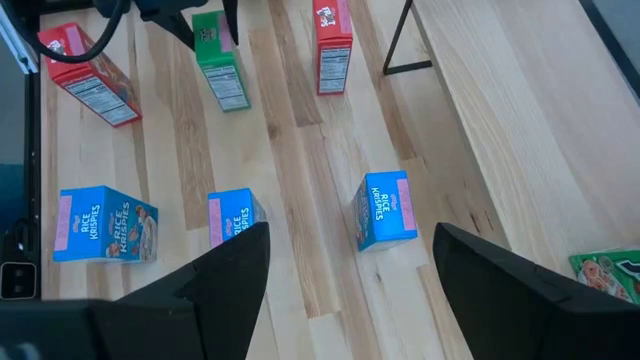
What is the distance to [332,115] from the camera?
0.494 metres

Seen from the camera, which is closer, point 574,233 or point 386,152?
point 574,233

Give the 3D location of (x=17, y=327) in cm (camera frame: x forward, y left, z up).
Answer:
(3.5, 3.4, -1.6)

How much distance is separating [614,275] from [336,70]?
0.365 metres

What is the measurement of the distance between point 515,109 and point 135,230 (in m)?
0.445

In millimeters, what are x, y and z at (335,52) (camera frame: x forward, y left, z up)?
(408, -14, 163)

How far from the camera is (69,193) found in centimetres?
32.2

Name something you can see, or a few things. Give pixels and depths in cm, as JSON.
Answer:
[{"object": "shelf", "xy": [540, 110], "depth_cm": 33.8}, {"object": "upright red box", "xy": [332, 36], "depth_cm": 38.7}]

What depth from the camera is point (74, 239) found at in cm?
31.0

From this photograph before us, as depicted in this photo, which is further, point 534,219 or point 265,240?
point 534,219

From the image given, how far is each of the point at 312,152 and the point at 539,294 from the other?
0.424 meters

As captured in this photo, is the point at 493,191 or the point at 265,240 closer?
the point at 265,240

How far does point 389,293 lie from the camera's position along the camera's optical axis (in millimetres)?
423

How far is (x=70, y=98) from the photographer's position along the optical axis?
0.485 meters

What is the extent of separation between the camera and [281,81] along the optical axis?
1.667ft

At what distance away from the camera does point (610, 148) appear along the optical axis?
0.327m

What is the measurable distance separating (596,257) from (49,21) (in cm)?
79.0

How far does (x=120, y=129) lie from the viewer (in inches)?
18.65
